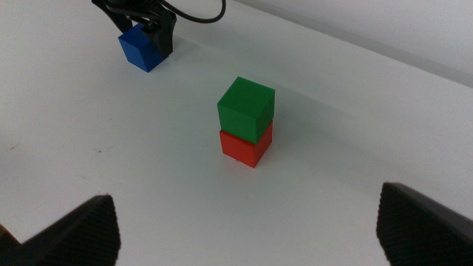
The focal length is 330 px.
Along the camera's viewing axis, the green cube at (245, 104) is 37.5 cm out.
